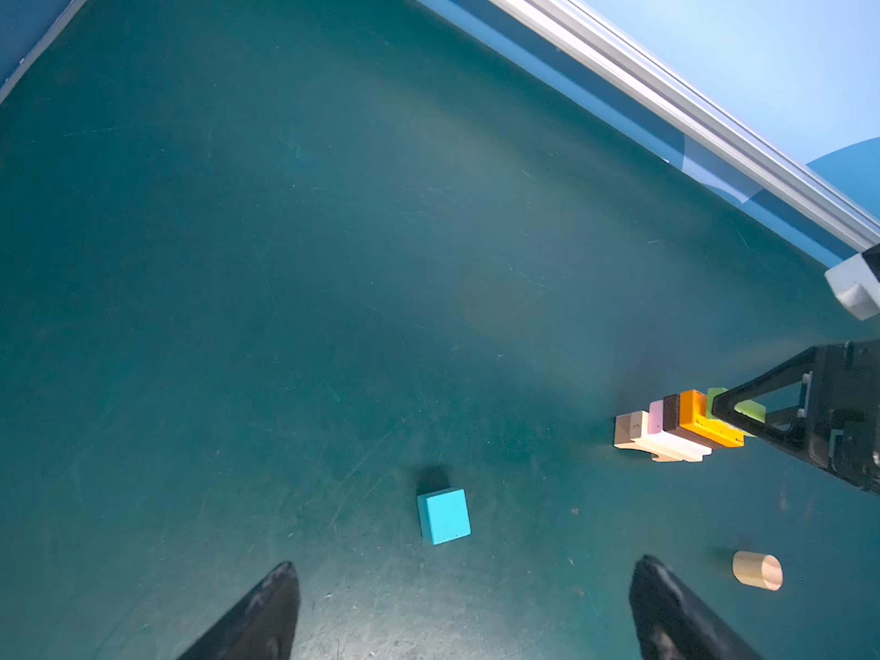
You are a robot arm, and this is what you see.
From the camera's view, which of left or right makes the statement 'the teal cube at column 444, row 507 lies to the ___ of the tan short cylinder at column 755, row 569' true? -> Left
From the camera's view, is it untrue that the tan short cylinder at column 755, row 569 is not to the left of the teal cube at column 444, row 507? -> No
